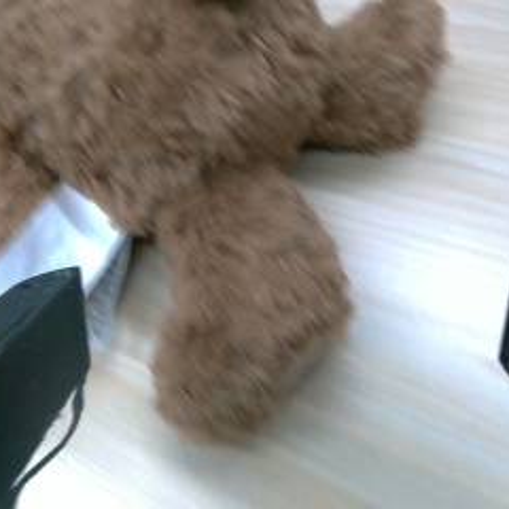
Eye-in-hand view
camera-to-white tag distance (inches) ... 7.8
camera-to-leg at column 255, row 321 distance (inches) ... 6.3
estimated width of the leg at column 255, row 321 (inches) ... 2.5
length (the leg at column 255, row 321) (inches) ... 3.9
